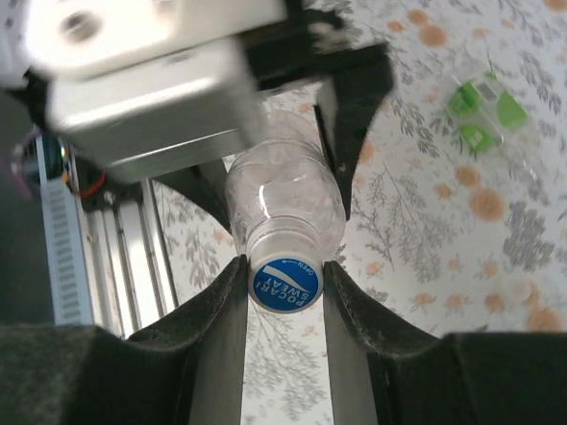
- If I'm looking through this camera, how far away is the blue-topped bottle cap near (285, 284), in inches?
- It's about 4.4 inches away.
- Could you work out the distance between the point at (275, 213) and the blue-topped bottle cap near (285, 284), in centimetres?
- Best guess: 5.2 centimetres.
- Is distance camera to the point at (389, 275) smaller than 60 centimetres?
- Yes.
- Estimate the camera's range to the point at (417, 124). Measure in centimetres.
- Looks like 48.8 centimetres.
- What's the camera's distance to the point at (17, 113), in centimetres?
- 51.6 centimetres, roughly.
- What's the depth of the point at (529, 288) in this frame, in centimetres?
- 41.1 centimetres or so.
